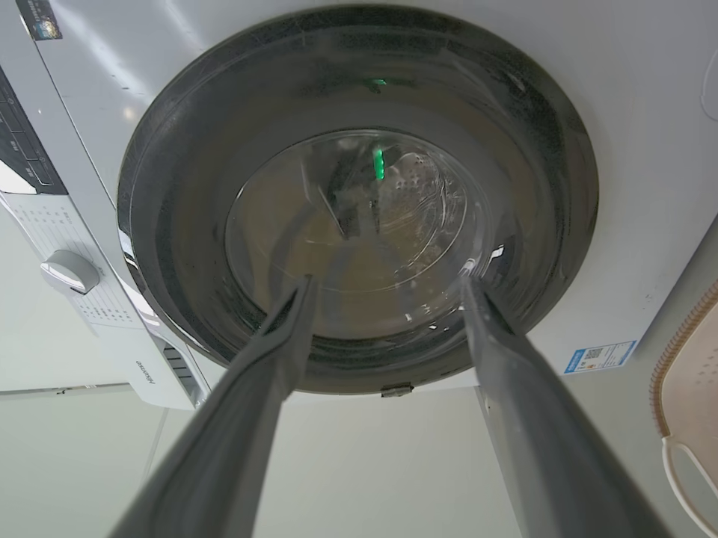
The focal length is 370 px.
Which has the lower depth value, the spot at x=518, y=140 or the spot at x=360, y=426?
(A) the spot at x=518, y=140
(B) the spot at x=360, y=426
A
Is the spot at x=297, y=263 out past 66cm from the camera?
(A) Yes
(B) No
B
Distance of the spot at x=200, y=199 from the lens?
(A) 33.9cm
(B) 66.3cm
A
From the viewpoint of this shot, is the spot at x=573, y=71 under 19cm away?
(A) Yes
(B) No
B
